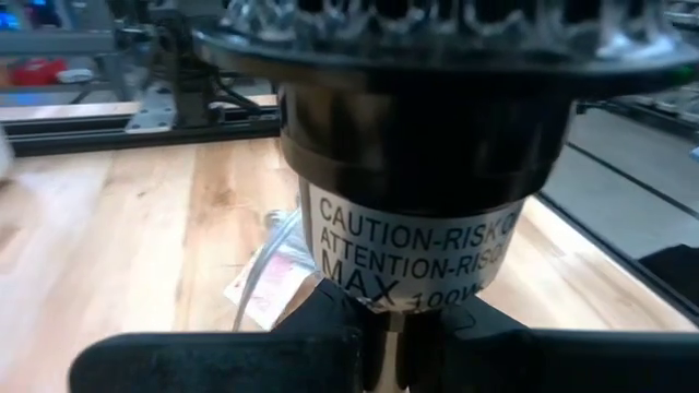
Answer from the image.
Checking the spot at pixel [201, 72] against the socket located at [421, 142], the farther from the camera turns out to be the spot at pixel [201, 72].
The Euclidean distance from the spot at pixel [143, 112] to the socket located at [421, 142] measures fifty-one centimetres.
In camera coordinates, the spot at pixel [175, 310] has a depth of twenty-four centimetres.
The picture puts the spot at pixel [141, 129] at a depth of forty-two centimetres.
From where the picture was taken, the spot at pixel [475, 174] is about five centimetres away.
